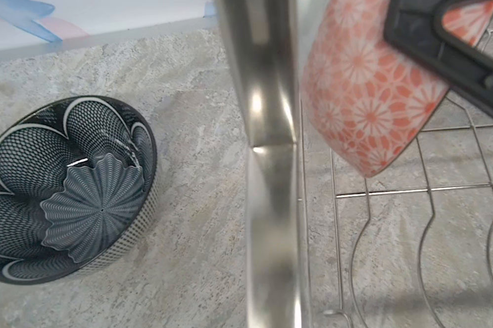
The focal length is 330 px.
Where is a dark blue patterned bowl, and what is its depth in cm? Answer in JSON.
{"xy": [61, 189], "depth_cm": 23.5}
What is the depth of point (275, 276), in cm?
6.8
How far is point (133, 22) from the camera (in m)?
0.359
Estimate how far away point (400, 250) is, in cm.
22.0
